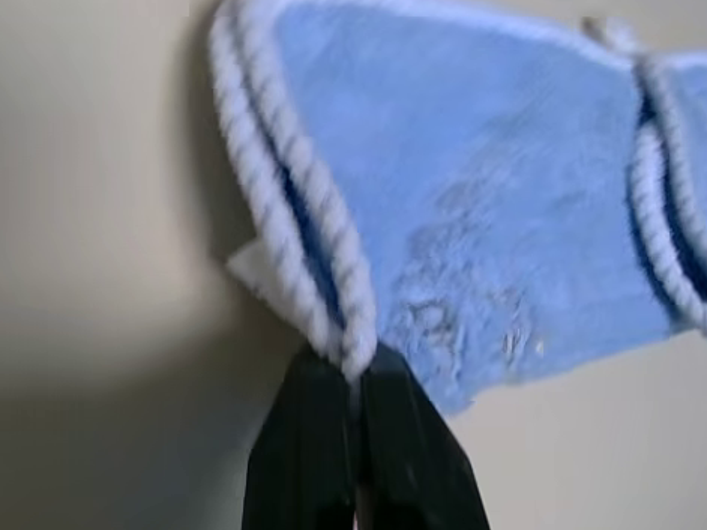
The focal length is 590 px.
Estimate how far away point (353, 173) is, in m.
0.130
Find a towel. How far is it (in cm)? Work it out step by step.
Pixel: (511, 197)
Endpoints: (487, 5), (487, 386)
Apparent size = 386 - 5 = 381 px
Actual size: about 9.9 cm
Distance = focal length * actual size / apparent size = 590 * 9.9 / 381 = 15.3 cm
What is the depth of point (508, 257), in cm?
15.2
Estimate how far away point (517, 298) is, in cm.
15.1
